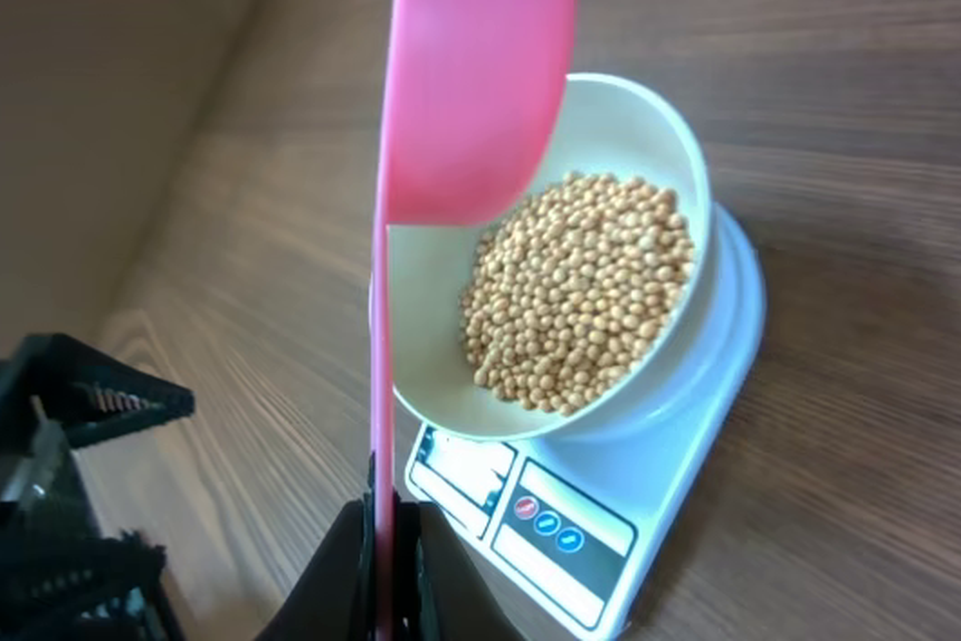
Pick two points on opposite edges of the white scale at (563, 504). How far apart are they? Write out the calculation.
Physical size ≈ 19.7 cm
Opposite edges: (491, 562), (756, 263)
Size in pixels = sqrt((756 - 491)^2 + (562 - 263)^2) = 400 px
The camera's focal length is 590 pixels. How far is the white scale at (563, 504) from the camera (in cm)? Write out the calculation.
Depth = focal length * physical size / size in pixels = 590 * 19.7 / 400 = 29.1 cm
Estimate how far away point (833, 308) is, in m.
0.250
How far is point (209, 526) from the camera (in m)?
0.541
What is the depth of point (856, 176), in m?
0.259
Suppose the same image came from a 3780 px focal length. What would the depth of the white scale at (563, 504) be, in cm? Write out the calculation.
Depth = focal length * physical size / size in pixels = 3780 * 19.7 / 400 = 186.2 cm
